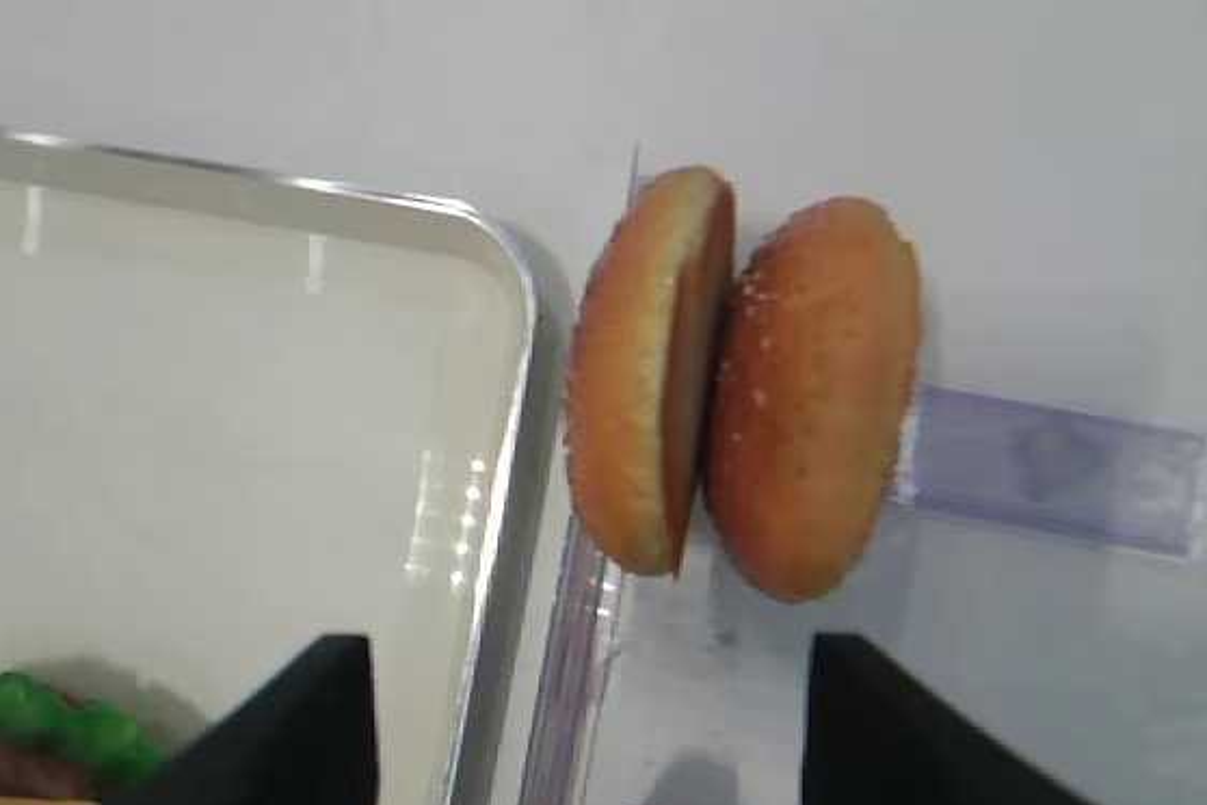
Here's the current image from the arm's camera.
### How long is the orange speckled bun at pixel (825, 330), as best you can tell?
1. 5.7 centimeters 2. 3.7 centimeters 3. 8.6 centimeters 4. 2.5 centimeters
3.

